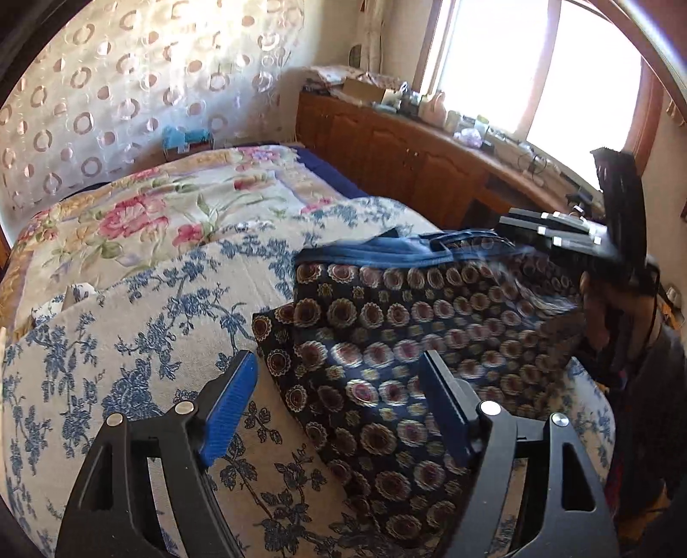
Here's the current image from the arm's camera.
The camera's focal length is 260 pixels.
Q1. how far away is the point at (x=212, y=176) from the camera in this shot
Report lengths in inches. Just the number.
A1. 34.3

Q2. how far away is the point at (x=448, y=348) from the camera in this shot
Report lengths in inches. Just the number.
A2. 6.2

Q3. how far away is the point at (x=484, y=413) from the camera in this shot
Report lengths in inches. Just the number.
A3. 2.6

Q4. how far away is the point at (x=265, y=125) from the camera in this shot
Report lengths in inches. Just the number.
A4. 63.3

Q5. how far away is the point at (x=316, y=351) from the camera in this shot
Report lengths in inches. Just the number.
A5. 5.5

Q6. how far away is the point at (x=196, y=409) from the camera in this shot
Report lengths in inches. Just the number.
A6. 2.7

